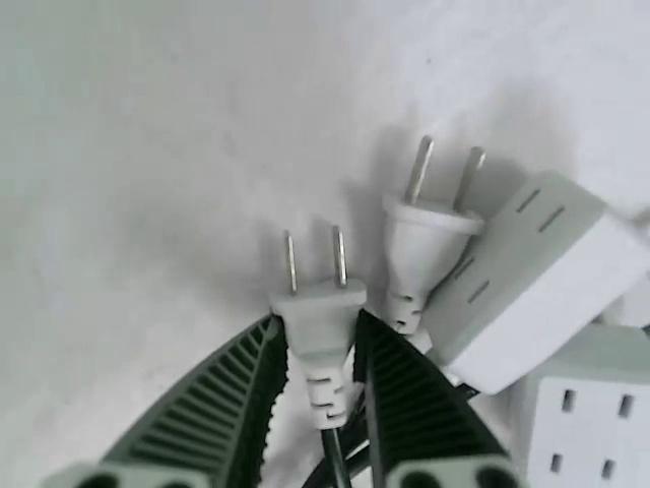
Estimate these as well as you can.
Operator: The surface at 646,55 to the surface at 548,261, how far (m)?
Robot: ~0.059 metres.
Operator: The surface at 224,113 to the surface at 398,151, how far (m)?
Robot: ~0.045 metres.
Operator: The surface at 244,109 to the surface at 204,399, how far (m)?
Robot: ~0.067 metres.
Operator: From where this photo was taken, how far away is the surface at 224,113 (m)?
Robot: ~0.112 metres.
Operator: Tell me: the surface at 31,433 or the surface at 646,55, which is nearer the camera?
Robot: The surface at 646,55.
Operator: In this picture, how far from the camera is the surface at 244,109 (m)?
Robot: ~0.112 metres.
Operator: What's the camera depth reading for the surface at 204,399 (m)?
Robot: ~0.094 metres.
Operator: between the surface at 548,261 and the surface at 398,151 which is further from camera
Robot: The surface at 398,151.
